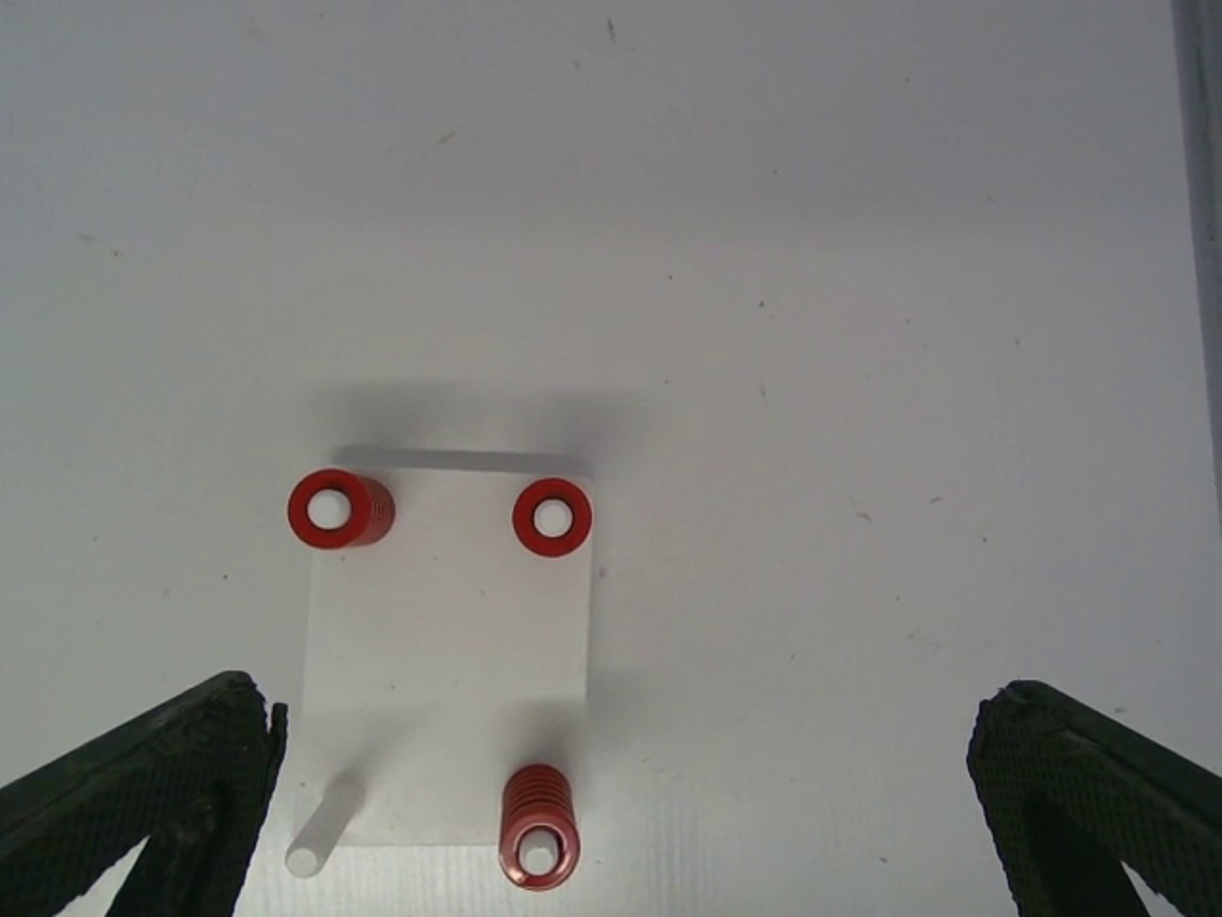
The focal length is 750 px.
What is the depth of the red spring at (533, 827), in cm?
27.4
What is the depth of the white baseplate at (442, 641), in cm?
31.8
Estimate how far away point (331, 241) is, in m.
0.35
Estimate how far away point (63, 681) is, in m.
0.31
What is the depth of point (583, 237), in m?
0.36
